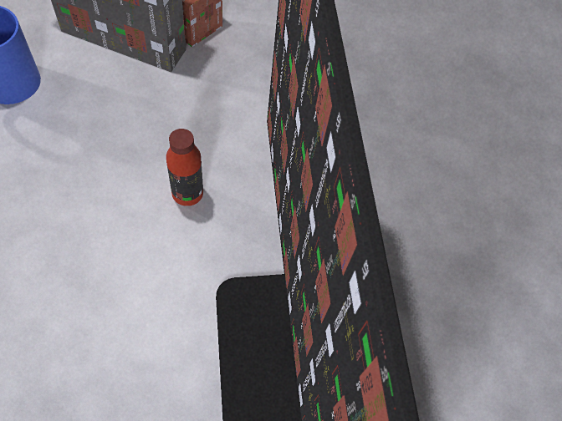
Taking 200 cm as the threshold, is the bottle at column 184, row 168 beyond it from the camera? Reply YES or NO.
NO
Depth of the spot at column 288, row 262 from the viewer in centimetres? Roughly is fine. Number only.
66
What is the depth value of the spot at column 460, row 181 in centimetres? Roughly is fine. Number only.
89
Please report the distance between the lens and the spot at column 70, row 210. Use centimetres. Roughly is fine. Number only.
82
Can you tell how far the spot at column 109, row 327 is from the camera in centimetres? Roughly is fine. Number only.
75
